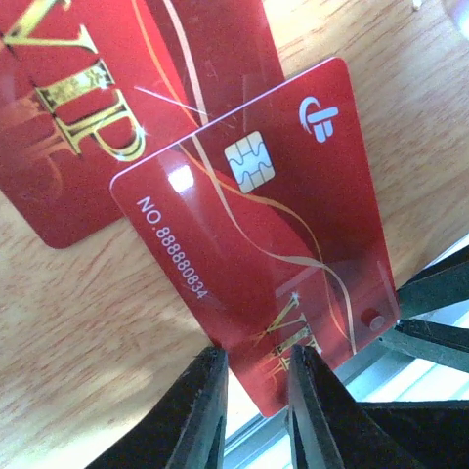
What gripper opening do I need for the red credit card @ (255,212)? Roughly is fine. Tell me briefly.
The red credit card @ (255,212): about 5cm.
What's the camera depth reading for the red credit card @ (255,212)? Roughly is fine. Tell me briefly.
Looks like 8cm.
